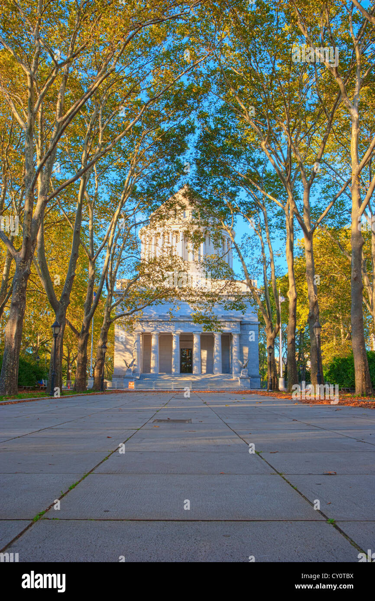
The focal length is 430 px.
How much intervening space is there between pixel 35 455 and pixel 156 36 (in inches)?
750

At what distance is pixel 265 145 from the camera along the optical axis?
21.5 m

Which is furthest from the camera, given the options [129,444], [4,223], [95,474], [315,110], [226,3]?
[4,223]

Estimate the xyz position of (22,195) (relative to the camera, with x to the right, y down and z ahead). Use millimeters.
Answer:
(-9866, -6271, 25656)

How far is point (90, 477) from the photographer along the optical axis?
4.71 m

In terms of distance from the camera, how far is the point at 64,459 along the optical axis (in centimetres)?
568

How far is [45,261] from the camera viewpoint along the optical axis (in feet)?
68.5

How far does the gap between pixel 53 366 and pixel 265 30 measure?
1890cm

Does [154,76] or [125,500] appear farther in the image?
[154,76]

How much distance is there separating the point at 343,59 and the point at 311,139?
13.3 feet

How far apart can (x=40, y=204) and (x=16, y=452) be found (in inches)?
560

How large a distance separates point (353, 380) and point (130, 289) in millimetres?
17952

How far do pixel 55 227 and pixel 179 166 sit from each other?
1175 cm

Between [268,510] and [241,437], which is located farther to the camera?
[241,437]

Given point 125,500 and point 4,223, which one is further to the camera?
point 4,223

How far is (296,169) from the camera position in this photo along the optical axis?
75.7 feet

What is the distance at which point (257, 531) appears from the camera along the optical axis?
3.17 metres

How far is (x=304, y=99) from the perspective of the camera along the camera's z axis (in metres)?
21.2

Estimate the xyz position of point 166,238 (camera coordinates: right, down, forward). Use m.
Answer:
(-1.94, -5.65, 38.81)

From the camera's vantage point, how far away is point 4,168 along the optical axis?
80.0 ft

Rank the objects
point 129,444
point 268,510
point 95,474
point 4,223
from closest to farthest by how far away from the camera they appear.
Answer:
point 268,510, point 95,474, point 129,444, point 4,223

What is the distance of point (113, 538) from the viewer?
3.01 meters

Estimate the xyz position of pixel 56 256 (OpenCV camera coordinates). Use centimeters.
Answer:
(-1231, -416, 4025)
